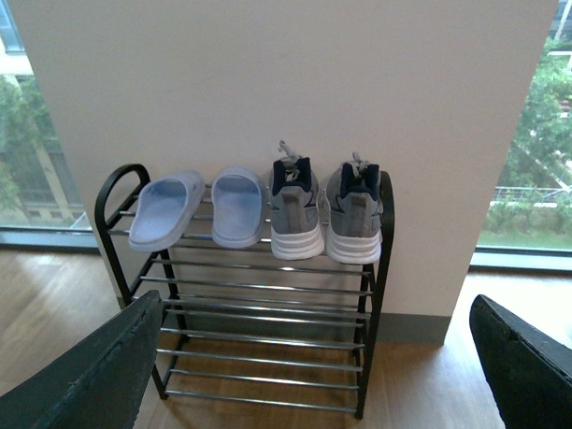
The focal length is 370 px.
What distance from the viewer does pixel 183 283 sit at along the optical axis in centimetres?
82.7

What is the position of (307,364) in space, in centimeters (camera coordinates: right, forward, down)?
(5.3, 92.4, 37.5)

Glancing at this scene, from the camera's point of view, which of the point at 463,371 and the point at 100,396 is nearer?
the point at 100,396

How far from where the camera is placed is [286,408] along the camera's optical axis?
879mm

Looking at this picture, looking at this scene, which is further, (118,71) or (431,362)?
(431,362)

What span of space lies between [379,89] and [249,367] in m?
0.745

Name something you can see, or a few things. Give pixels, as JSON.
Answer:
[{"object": "rack", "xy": [371, 300]}]

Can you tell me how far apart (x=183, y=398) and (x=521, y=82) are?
3.143ft

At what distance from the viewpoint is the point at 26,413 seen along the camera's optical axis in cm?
5.8

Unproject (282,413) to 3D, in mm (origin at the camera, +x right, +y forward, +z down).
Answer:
(-8, 864, 469)

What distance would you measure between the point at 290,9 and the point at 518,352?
568mm

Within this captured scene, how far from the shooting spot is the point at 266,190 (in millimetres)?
660

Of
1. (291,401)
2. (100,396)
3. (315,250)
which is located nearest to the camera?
(100,396)

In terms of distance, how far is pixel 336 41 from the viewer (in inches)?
21.88

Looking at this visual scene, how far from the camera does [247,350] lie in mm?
1006

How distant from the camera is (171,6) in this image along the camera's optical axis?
56.3 cm

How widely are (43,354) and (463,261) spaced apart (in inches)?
46.82

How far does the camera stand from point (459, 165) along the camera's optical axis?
2.113 feet
